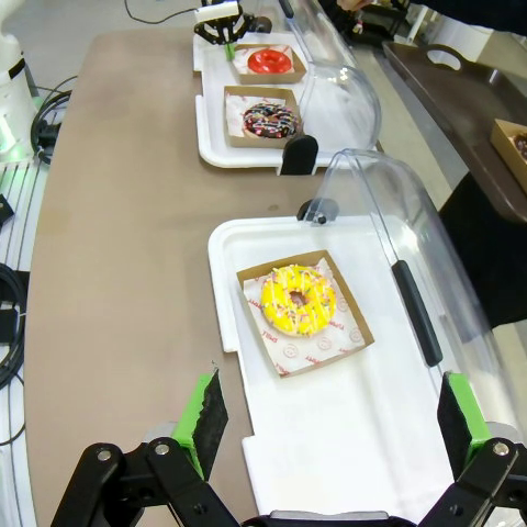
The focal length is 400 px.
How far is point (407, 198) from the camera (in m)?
0.431
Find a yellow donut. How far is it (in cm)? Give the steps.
Pixel: (290, 284)
Edge pixels: (261, 300), (335, 300)
Apparent span = 335 - 261 = 74 px
Actual span: about 9.2 cm
Depth = focal length * actual span / apparent span = 400 * 9.2 / 74 = 49.7 cm
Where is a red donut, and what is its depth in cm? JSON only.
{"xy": [268, 60], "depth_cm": 72.1}
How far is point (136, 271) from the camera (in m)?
0.474
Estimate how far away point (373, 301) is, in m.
0.540
